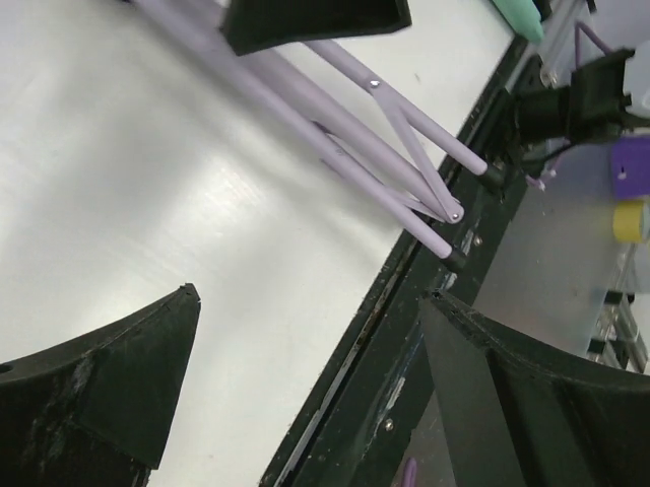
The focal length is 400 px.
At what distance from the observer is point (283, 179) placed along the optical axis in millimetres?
321

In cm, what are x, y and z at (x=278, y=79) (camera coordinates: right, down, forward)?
(-3.3, -11.5, 27.0)

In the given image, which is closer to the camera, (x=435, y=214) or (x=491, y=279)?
(x=435, y=214)

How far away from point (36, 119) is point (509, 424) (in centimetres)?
26.8

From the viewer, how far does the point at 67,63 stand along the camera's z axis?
0.747 feet

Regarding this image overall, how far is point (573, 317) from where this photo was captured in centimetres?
68.4

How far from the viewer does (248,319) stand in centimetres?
30.9

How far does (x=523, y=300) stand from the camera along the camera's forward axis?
0.572m

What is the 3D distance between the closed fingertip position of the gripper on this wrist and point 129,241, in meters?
0.162

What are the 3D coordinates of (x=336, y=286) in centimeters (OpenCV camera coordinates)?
(0.8, 3.5, 36.2)

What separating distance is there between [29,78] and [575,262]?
0.756 metres

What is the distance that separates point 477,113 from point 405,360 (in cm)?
30.5

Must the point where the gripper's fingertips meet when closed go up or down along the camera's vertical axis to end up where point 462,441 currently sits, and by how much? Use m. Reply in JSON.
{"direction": "down", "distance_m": 0.033}

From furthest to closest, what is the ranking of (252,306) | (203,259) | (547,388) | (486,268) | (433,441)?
(486,268)
(433,441)
(252,306)
(203,259)
(547,388)

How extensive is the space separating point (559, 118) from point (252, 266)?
1.344ft

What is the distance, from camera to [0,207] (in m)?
0.214

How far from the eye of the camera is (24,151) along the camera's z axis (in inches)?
8.60

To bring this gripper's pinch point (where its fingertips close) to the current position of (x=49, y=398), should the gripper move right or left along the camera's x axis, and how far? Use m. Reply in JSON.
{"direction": "left", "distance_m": 0.043}

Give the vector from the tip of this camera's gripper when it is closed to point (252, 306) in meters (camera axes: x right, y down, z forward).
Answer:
(-0.052, 0.027, 0.162)

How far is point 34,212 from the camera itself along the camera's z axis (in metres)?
0.223

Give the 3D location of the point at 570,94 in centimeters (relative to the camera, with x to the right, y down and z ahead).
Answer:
(28.0, -17.8, 45.5)

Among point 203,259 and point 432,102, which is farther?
point 432,102

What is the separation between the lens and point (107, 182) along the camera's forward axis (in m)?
0.244

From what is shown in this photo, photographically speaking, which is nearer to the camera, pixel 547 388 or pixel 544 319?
pixel 547 388

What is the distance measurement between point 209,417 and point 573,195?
648 millimetres

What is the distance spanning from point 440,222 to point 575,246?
37.1 centimetres

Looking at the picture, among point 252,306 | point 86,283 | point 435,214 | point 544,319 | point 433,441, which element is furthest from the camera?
point 544,319
